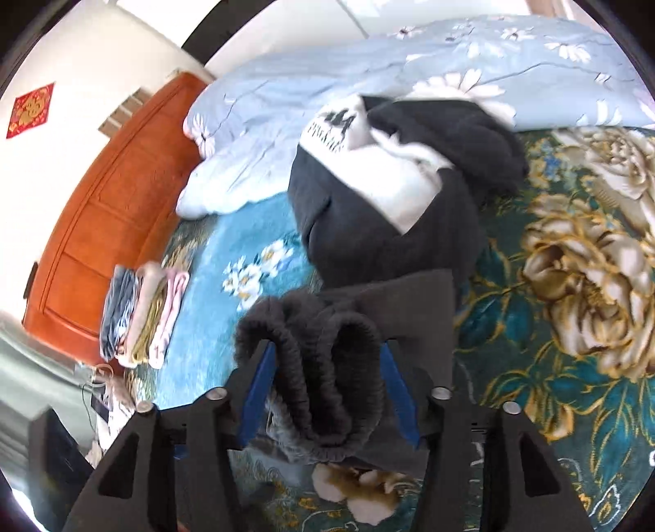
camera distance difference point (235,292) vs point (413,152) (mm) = 298
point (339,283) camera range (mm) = 291
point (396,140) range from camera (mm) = 238
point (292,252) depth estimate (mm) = 458
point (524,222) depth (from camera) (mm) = 209
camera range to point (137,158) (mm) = 879
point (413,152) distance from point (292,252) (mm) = 289
